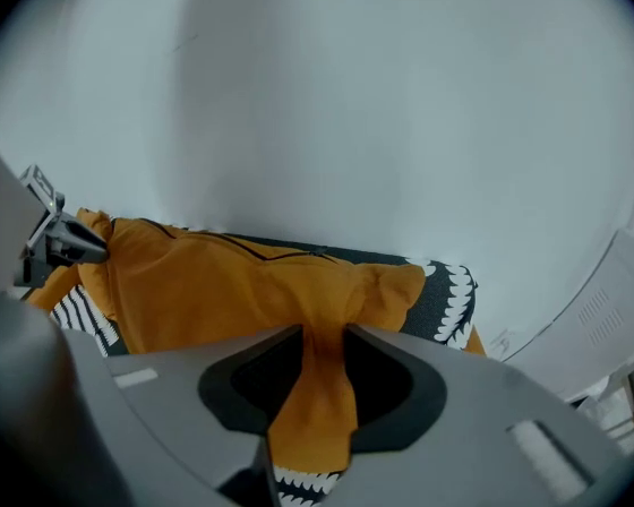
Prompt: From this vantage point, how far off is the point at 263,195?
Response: Around 26.2 centimeters.

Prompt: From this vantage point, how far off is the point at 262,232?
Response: Around 30.0 centimeters.

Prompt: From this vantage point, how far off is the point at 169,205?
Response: Around 33.3 centimeters.

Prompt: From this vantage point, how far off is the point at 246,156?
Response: Around 23.1 centimeters.

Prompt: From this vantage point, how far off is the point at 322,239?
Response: Around 28.0 centimeters.

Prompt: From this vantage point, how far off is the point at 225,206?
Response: Around 29.3 centimeters.

